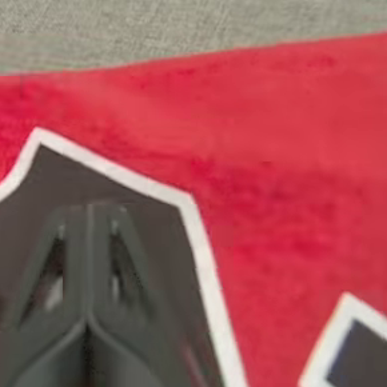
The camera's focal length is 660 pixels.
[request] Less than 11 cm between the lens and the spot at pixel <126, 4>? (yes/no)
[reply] no
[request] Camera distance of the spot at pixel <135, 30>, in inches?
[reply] 7 in from the camera.
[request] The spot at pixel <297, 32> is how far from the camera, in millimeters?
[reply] Its depth is about 166 mm.
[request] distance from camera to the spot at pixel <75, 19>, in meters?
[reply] That's 0.17 m.
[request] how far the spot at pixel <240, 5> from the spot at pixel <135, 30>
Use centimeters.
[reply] They're about 3 cm apart.
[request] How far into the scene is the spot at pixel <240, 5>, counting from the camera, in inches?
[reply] Close to 7 in.
